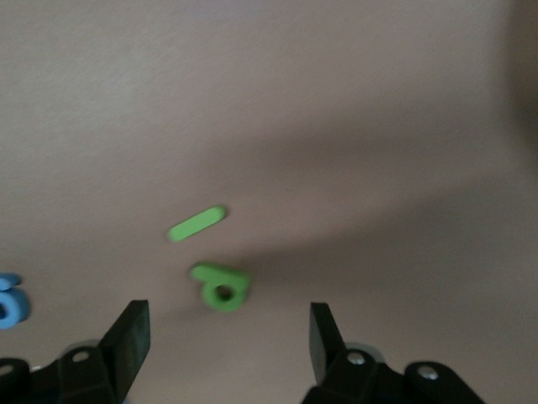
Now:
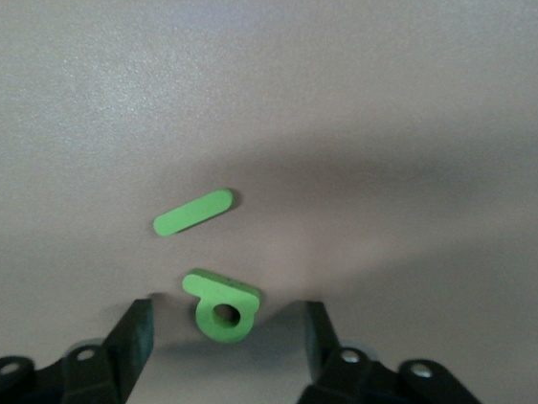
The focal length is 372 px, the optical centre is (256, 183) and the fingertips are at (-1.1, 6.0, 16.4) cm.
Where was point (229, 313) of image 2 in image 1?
[227, 291]
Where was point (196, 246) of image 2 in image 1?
[200, 246]
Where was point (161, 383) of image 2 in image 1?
[175, 349]
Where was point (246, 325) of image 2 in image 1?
[240, 298]
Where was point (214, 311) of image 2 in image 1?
[216, 290]
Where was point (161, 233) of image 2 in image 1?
[172, 239]
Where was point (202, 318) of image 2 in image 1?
[207, 296]
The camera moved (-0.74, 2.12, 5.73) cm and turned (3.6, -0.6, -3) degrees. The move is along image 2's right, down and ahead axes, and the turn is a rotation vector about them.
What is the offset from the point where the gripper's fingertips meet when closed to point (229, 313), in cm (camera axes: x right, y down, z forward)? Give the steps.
Match in image 1: (227, 291)
Lens distortion: small
With the camera's turn undone = (227, 291) rotated by (-3.6, 0.6, 3) degrees = (224, 315)
Disparity in x = 224 - 229 = -5 px, too small to triangulate
Estimated depth: about 15.6 cm
Right of the camera = (x - centre x) * depth / focal length = (229 - 256) * 15.6 / 372 = -1.1 cm
Down from the camera = (y - centre y) * depth / focal length = (313 - 183) * 15.6 / 372 = 5.5 cm
Offset = (right, down, depth) - fingertips = (-1.1, 5.5, 15.6) - (-1.1, 6.0, 16.4) = (0.0, -0.5, -0.8) cm
Between the fingers? yes
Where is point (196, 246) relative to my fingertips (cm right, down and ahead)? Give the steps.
Match in image 1: (200, 246)
Lens distortion: small
With the camera's turn undone = (200, 246) rotated by (-3.6, 0.6, 3) degrees = (199, 267)
Disparity in y = 267 - 246 = 21 px
Pixels from centre = 267 - 183 = 84 px
Depth = (focal length * move down - pixels from centre * move ahead) / disparity = (372 * 2.12 - 84 * 5.73) / 21 = (788.64 - 481.32) / 21 = 307.32 / 21 = 14.6 cm
Right of the camera = (x - centre x) * depth / focal length = (196 - 256) * 14.6 / 372 = -2.4 cm
Down from the camera = (y - centre y) * depth / focal length = (246 - 183) * 14.6 / 372 = 2.5 cm
Offset = (right, down, depth) - fingertips = (-2.4, 2.5, 14.6) - (-1.1, 6.0, 16.4) = (-1.3, -3.5, -1.8) cm
Between the fingers? no
